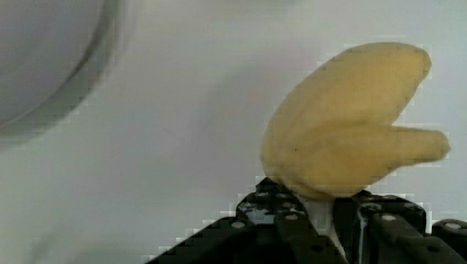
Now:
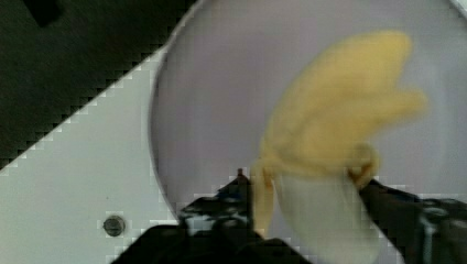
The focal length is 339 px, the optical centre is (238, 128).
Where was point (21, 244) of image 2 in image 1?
out of view
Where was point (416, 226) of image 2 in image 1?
on the gripper
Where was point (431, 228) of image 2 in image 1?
on the gripper
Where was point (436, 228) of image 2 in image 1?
on the gripper
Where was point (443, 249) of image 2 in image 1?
on the gripper
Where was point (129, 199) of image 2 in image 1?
out of view
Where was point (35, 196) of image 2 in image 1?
out of view
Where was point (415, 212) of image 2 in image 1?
on the gripper
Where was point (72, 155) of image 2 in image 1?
out of view
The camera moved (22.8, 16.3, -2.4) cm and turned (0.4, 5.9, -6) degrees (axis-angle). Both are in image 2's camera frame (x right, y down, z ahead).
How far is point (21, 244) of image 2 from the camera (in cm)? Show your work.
In image 1: out of view, so can't triangulate
Depth by eye ≈ 23.3 cm
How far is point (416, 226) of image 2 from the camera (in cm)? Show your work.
In image 1: it moves with the camera, so can't triangulate
Depth by eye ≈ 12.2 cm
